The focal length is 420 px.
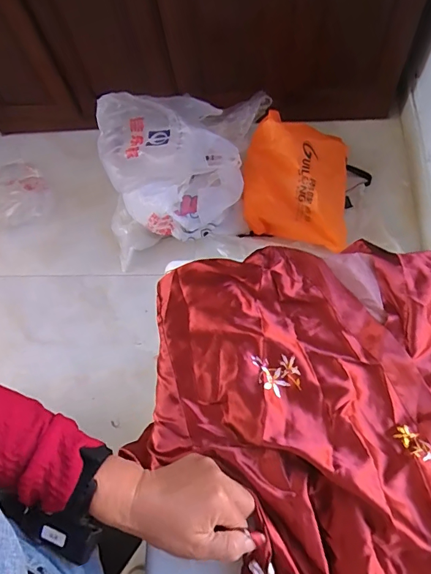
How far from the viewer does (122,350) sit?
4.538 feet

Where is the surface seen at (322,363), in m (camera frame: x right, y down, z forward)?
(0.121, 0.087, 0.477)

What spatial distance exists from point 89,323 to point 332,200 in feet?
2.915

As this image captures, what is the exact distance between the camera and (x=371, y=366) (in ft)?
1.538

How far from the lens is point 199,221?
1.408m

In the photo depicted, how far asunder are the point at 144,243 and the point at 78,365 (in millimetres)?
457

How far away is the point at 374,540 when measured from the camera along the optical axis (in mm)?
402

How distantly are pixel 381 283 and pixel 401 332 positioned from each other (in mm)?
63

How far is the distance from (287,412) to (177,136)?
1052 millimetres

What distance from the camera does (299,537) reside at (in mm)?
395

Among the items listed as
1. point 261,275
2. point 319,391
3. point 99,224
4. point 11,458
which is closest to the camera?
point 11,458

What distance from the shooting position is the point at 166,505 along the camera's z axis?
14.69 inches

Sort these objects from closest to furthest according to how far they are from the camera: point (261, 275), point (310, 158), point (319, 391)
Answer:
point (319, 391) → point (261, 275) → point (310, 158)

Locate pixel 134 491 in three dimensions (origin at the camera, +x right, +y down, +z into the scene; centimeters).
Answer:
(-7.3, 18.5, 38.0)

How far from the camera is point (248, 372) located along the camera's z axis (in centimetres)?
47.2

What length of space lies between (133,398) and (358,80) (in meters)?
1.434

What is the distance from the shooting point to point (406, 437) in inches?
17.36

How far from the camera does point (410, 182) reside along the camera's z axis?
4.907 ft

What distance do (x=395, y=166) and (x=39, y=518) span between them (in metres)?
1.548

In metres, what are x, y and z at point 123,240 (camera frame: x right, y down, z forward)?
(-0.310, -0.157, 1.424)

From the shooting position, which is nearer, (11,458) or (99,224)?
(11,458)

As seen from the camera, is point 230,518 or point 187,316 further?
point 187,316

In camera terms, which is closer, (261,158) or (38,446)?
(38,446)
